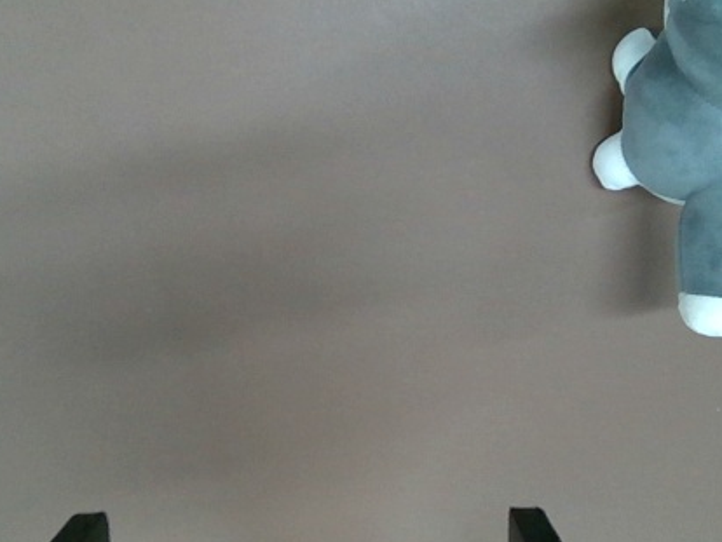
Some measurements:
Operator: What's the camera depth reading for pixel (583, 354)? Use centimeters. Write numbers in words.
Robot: fifty-five centimetres
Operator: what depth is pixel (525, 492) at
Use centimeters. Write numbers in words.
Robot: fifty-nine centimetres
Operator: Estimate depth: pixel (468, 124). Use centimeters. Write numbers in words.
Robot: forty-nine centimetres
